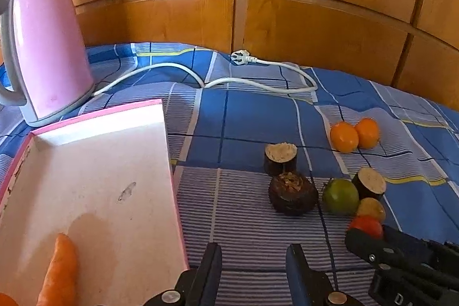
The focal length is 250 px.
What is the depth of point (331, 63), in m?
0.472
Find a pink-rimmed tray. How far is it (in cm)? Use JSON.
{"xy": [93, 178], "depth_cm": 20.6}
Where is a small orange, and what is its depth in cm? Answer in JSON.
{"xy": [344, 138], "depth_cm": 27.1}
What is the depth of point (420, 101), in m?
0.457
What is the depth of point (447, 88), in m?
0.488
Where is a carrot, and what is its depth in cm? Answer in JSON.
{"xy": [59, 295], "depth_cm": 10.7}
